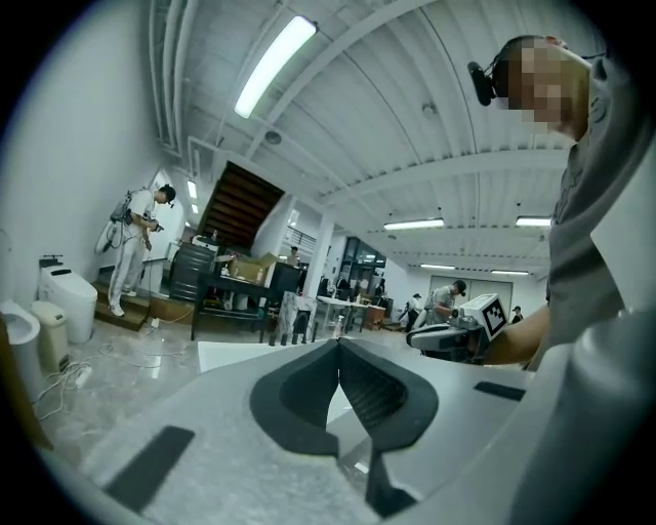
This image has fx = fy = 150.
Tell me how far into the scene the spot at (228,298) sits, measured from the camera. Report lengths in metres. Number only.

1.998

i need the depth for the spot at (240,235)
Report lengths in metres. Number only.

3.687

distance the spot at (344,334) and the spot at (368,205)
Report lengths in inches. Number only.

119.3

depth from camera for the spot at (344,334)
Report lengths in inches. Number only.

141.0

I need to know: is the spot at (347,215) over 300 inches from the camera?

no

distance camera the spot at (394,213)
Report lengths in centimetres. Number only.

308.8

